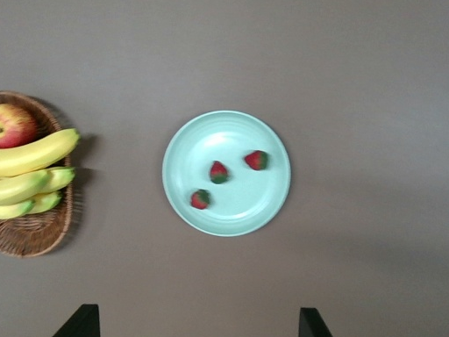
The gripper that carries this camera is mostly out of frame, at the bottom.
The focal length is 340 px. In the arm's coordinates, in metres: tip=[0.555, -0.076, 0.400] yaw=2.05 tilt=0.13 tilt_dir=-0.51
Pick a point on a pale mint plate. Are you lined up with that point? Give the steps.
Pale mint plate: pixel (245, 203)
Going straight down, the gripper lands at: (240, 198)
Error right in the picture ≈ 0.007 m
Error up in the picture ≈ -0.008 m
Picture right, in the arm's axes = (cos(yaw), sin(yaw)) = (cos(2.05), sin(2.05)) = (-0.461, 0.887)
Picture up, in the arm's axes = (-sin(yaw), cos(yaw)) = (-0.887, -0.461)
Move = error right × picture right + error up × picture up = 0.007 × (-0.461, 0.887) + (-0.008) × (-0.887, -0.461) = (0.004, 0.010) m
Target = tip + move = (0.555, -0.076) + (0.004, 0.010) = (0.559, -0.066) m
Length of the move = √(0.004² + 0.010²) = 0.011 m
Lined up (within 0.02 m)? 0.011 < 0.02, so yes
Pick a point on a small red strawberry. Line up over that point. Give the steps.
Small red strawberry: pixel (258, 160)
Going straight down, the gripper lands at: (240, 198)
Error right in the picture ≈ 0.029 m
Error up in the picture ≈ 0.062 m
Picture right, in the arm's axes = (cos(yaw), sin(yaw)) = (cos(2.05), sin(2.05)) = (-0.461, 0.887)
Picture up, in the arm's axes = (-sin(yaw), cos(yaw)) = (-0.887, -0.461)
Move = error right × picture right + error up × picture up = 0.029 × (-0.461, 0.887) + 0.062 × (-0.887, -0.461) = (-0.068, -0.003) m
Target = tip + move = (0.555, -0.076) + (-0.068, -0.003) = (0.487, -0.079) m
Length of the move = √((-0.068)² + (-0.003)²) = 0.068 m
Lined up to begin with (within 0.02 m)? 0.068 ≥ 0.02, so no
